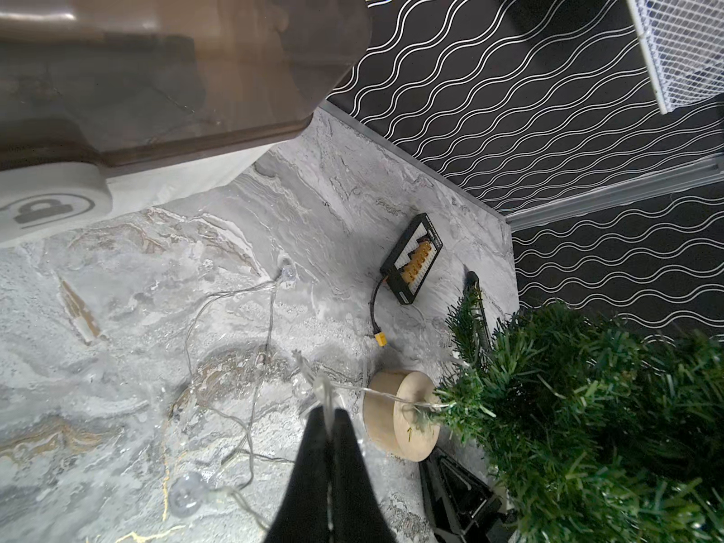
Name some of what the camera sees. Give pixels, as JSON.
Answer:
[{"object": "string lights", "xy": [186, 489]}]

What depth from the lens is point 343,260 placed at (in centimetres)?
40.5

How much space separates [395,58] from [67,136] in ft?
1.35

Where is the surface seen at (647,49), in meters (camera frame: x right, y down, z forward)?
(0.218, -0.160, 0.248)

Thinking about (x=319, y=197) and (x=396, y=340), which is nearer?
(x=319, y=197)

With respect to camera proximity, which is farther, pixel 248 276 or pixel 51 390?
pixel 248 276

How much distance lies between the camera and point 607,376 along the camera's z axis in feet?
0.74

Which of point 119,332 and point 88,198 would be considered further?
point 119,332

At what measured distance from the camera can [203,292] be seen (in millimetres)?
276

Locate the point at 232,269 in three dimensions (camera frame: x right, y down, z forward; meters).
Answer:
(-0.133, -0.003, 0.298)

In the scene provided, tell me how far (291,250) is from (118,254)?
167mm

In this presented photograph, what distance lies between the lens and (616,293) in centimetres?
71.5

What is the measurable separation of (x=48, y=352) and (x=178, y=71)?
8.69 inches

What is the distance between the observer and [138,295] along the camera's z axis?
0.24 metres

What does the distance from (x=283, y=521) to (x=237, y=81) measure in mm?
143

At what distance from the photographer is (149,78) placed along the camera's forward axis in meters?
0.10

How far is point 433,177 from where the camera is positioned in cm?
61.9

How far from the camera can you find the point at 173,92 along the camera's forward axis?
0.11 m
